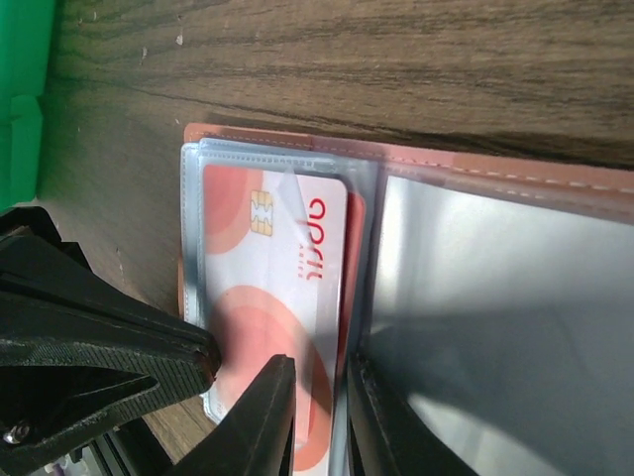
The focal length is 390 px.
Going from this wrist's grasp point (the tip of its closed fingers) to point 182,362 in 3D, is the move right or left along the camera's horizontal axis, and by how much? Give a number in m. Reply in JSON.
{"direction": "left", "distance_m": 0.039}

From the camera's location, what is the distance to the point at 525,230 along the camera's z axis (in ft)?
0.221

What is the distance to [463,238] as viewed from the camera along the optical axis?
0.075 meters

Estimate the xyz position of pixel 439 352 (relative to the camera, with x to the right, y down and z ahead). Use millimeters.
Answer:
(26, 24, 81)

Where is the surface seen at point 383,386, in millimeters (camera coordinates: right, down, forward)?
(13, 28, 74)

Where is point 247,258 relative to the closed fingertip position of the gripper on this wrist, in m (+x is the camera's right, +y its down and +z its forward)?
(-0.020, -0.029, 0.011)

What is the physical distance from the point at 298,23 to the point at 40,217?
0.132 metres

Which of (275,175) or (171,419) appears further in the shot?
(171,419)

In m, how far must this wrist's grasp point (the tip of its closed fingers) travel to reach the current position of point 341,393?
0.006

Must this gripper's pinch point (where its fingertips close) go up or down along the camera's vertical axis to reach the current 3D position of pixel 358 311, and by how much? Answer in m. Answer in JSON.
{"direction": "up", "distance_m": 0.017}

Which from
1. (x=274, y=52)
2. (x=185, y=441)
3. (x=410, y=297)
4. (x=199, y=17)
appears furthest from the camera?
(x=185, y=441)

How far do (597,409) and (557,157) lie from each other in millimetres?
42

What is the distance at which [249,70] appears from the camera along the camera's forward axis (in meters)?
0.119

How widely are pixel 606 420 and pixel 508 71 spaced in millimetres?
61

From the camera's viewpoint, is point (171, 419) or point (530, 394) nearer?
point (530, 394)

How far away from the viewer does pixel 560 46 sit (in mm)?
62

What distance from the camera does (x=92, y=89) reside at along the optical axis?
222 millimetres

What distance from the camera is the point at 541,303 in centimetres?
6.7

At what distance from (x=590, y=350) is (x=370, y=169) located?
0.168 feet

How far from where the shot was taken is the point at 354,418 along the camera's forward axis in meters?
0.080

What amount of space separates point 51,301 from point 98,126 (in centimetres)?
14.2

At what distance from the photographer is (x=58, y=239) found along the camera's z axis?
0.544ft

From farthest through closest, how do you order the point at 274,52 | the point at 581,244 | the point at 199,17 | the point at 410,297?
the point at 199,17 → the point at 274,52 → the point at 410,297 → the point at 581,244

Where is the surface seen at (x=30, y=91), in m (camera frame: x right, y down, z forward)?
(-0.207, -0.106, 0.278)

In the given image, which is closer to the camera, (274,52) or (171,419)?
(274,52)

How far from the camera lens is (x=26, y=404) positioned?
12.1 cm

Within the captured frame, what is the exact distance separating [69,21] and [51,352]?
0.227m
